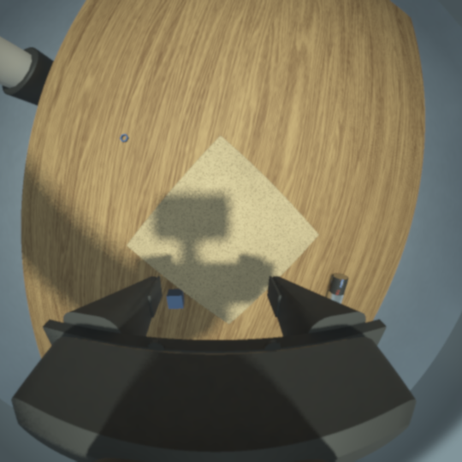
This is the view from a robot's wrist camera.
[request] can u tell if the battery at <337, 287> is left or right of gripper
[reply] right
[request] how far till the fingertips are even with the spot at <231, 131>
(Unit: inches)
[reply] 6.4
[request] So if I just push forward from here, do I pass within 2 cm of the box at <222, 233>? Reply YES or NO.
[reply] YES
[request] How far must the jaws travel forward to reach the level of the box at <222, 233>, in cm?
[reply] 10.3
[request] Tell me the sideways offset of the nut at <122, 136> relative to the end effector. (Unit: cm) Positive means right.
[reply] -11.3
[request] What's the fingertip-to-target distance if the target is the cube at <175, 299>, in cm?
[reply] 16.9
